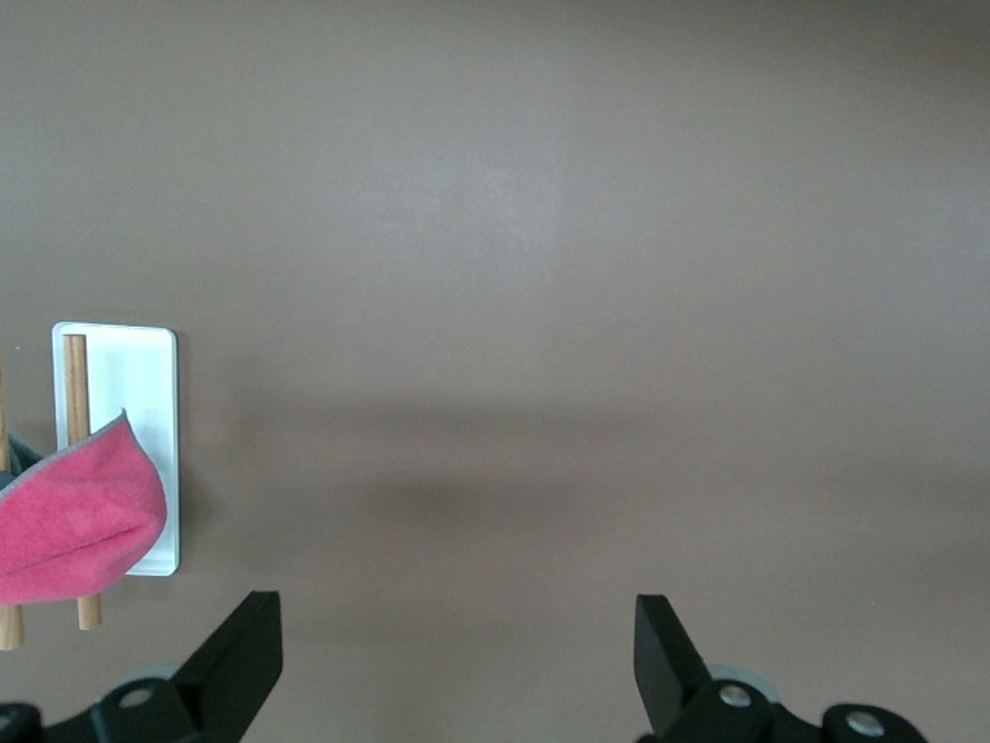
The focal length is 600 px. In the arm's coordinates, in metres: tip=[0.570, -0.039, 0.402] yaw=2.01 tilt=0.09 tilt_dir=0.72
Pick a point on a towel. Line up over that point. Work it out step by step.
Towel: at (84, 514)
Where the gripper would land: (477, 368)
Error right in the picture: about -0.294 m
Error up in the picture: about -0.081 m
Picture right, in the arm's axes = (cos(yaw), sin(yaw)) = (cos(2.01), sin(2.01)) = (-0.425, 0.905)
Picture up, in the arm's axes = (-sin(yaw), cos(yaw)) = (-0.905, -0.425)
Move = error right * picture right + error up * picture up = -0.294 * (-0.425, 0.905) + (-0.081) * (-0.905, -0.425) = (0.198, -0.232) m
New position = tip + move = (0.570, -0.039) + (0.198, -0.232) = (0.768, -0.271) m
Length of the move = sqrt(0.198^2 + (-0.232)^2) = 0.305 m
Lined up before moving (within 0.02 m)? 0.305 >= 0.02, so no
